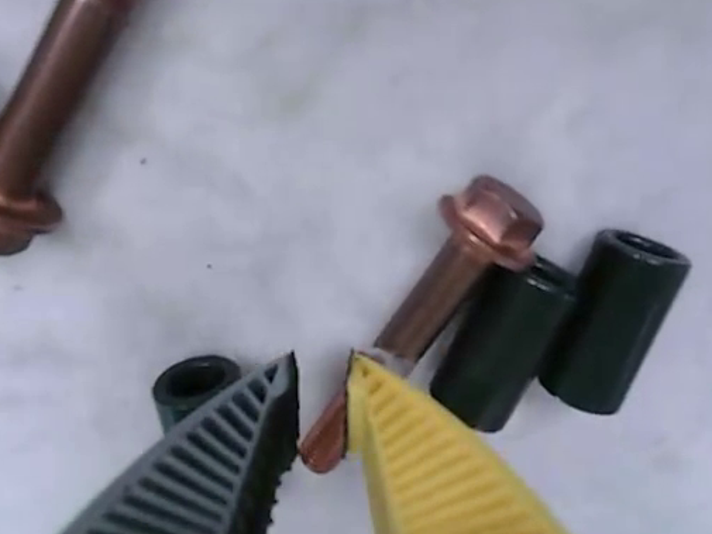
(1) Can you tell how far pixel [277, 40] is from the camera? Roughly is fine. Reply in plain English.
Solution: The camera sees pixel [277, 40] at a depth of 11 centimetres.
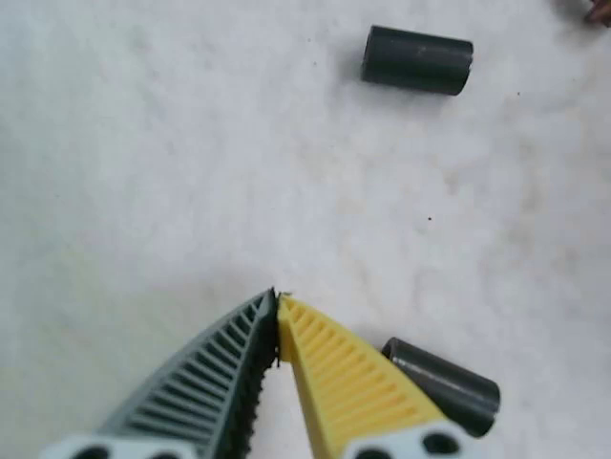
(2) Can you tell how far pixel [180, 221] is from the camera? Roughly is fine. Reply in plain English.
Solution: The camera sees pixel [180, 221] at a depth of 14 centimetres.
